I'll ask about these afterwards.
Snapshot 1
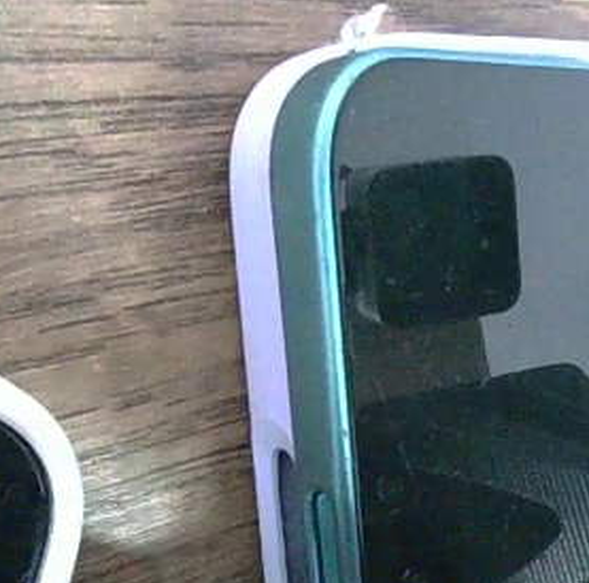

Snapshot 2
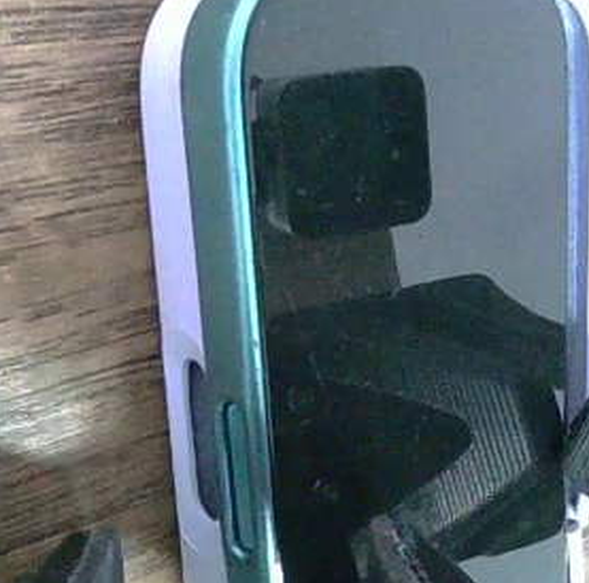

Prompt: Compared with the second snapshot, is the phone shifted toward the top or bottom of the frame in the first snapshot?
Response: bottom

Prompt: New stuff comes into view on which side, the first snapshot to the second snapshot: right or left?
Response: right

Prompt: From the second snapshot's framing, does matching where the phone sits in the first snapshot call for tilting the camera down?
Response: no

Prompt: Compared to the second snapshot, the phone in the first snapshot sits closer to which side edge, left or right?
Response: right

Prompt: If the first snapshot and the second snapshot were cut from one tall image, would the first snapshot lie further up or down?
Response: up

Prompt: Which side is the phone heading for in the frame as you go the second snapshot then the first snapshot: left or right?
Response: right

